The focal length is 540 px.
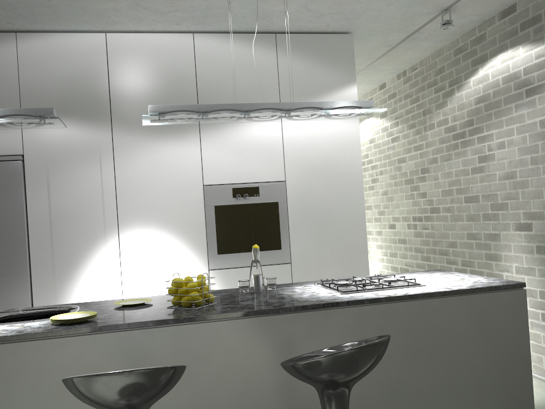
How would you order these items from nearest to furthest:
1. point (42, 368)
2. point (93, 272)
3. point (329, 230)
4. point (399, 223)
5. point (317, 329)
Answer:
point (42, 368)
point (317, 329)
point (93, 272)
point (329, 230)
point (399, 223)

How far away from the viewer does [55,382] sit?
240cm

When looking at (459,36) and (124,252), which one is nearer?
(124,252)

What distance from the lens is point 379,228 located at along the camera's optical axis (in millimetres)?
7184

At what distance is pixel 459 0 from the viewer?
4.26m

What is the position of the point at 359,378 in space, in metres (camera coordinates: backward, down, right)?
(-2.10, 0.67, 0.34)

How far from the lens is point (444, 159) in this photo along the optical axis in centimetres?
555

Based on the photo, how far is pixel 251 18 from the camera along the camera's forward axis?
14.2ft

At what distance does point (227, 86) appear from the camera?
4555 mm

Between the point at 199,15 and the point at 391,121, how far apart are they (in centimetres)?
322

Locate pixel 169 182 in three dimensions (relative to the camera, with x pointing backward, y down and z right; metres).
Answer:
(-4.42, -0.18, -0.84)

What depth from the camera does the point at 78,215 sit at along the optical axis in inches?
167

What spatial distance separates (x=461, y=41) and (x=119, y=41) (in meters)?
3.10

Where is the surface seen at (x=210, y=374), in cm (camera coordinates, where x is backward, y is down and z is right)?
(-255, 80, -29)

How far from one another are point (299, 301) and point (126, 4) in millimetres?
2500

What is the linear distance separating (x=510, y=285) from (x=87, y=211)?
3069 mm

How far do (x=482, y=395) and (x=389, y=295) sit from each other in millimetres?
736

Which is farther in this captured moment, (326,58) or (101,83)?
(326,58)

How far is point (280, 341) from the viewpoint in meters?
2.63

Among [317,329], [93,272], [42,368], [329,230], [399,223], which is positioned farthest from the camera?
[399,223]

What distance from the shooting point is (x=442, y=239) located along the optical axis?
568cm

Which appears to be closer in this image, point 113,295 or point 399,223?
point 113,295

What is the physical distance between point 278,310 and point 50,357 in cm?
106
